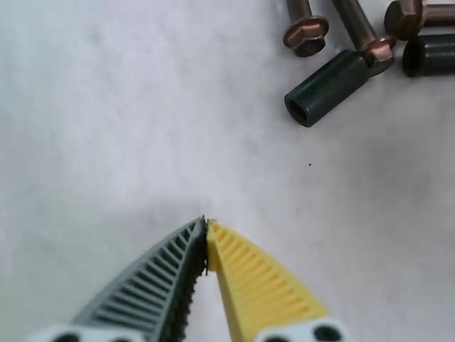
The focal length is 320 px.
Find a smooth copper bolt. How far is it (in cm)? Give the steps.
Pixel: (306, 33)
Endpoints: (289, 27), (327, 30)
Span in pixels = sqrt((327 - 289)**2 + (30 - 27)**2) = 38 px
True span ~ 1.9 cm
Depth = focal length * true span / span in pixels = 320 * 1.9 / 38 = 16.0 cm
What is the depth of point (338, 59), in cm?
16.0
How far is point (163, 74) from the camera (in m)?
0.185
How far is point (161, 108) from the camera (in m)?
0.179
